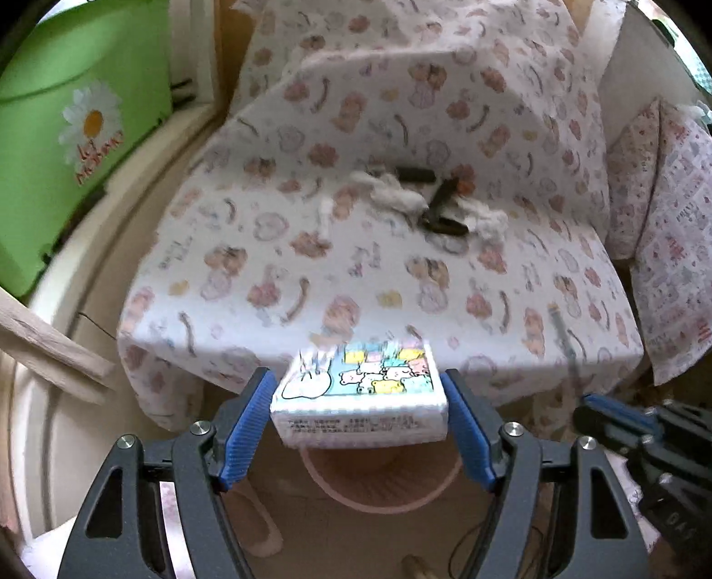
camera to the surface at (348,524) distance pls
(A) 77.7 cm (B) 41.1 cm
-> (B) 41.1 cm
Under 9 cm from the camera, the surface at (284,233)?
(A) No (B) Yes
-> (A) No
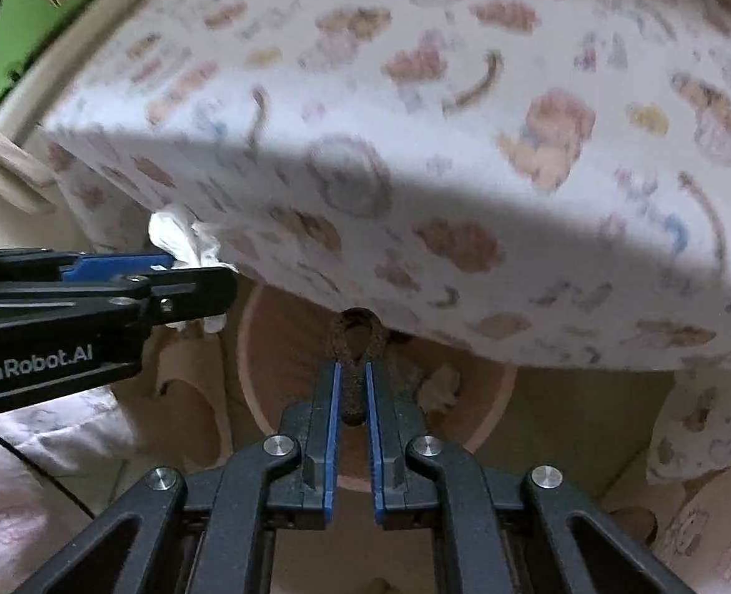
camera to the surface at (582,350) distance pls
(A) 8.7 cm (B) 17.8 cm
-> (B) 17.8 cm
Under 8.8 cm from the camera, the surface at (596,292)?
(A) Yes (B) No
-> (B) No
